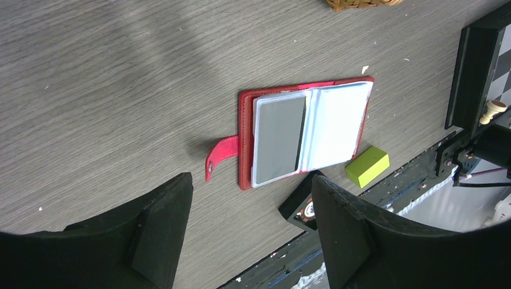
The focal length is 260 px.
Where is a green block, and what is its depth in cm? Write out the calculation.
Position in the image: (371, 162)
Edge pixels: (350, 180), (385, 152)
Size in the image = √((385 − 350)² + (180 − 152)²) = 45 px
Actual size ≈ 5.5 cm
Depth = focal length × actual size ÷ size in the image = 260 × 5.5 ÷ 45 = 31.8 cm
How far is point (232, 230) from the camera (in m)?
0.299
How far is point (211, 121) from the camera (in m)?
0.224
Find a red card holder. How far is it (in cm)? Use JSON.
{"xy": [238, 142], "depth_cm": 24.3}
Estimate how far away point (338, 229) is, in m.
0.101
